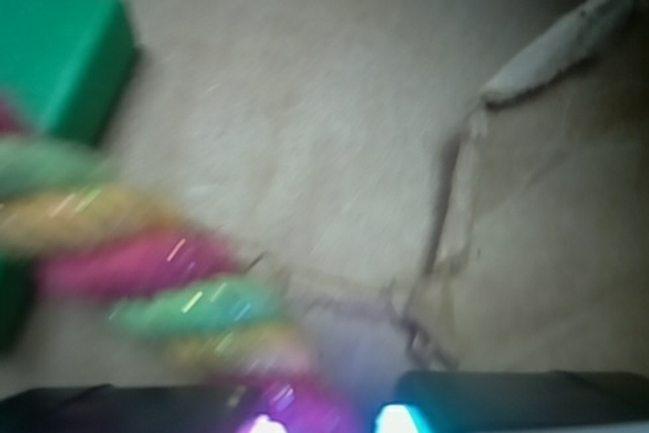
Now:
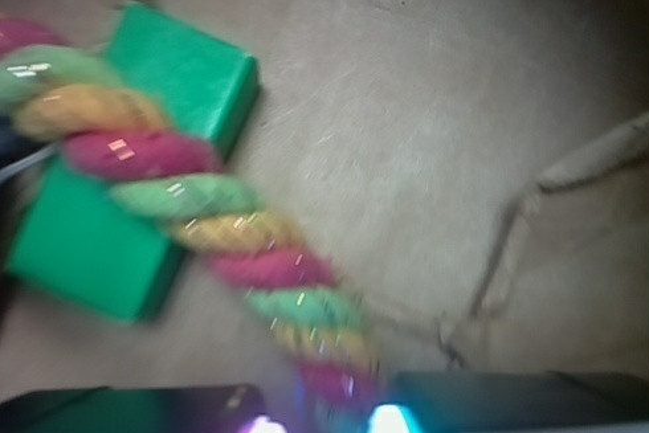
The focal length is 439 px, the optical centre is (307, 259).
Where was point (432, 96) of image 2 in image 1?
[339, 24]
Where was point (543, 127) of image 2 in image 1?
[470, 50]
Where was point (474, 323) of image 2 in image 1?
[432, 285]
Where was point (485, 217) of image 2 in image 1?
[422, 159]
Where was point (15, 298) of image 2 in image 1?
out of view
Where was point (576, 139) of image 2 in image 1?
[509, 60]
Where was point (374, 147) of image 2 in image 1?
[277, 90]
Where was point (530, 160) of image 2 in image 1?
[462, 88]
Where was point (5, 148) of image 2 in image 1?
out of view
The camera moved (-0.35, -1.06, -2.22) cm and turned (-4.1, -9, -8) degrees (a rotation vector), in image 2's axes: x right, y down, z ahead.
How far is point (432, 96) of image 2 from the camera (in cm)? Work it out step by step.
Same point in image 1: (339, 24)
Lens distortion: small
With the camera's turn undone = (339, 24) rotated by (4.1, 9, 8) degrees = (450, -14)
Shift in y = -14 - 96 = -110 px
Pixels from centre = -14 - 259 = -273 px
Depth = (focal length * move down - pixels from centre * move ahead) / shift = (439 * (-1.06) - (-273) * (-2.22)) / (-110) = (-465.34 - 606.06) / (-110) = -1071.4 / (-110) = 9.7 cm
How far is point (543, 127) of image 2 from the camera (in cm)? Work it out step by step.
Same point in image 1: (470, 50)
Lens distortion: too large to triangulate
Depth ≈ 9.4 cm
